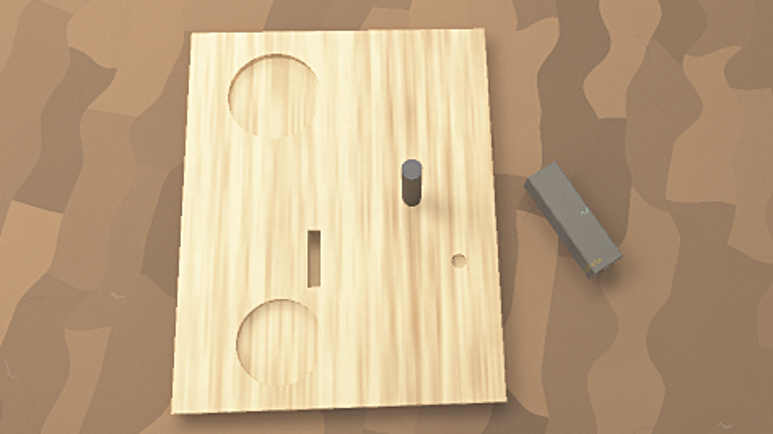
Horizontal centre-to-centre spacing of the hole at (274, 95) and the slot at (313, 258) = 10 centimeters
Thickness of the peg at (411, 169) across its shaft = 1 centimeter
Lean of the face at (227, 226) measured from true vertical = 90 deg
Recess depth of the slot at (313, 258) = 1 centimeter
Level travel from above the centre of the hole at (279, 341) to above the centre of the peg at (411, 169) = 11 centimeters
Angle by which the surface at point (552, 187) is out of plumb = 90 deg
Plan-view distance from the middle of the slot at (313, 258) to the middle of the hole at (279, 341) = 5 centimeters
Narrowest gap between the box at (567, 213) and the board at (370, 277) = 2 centimeters
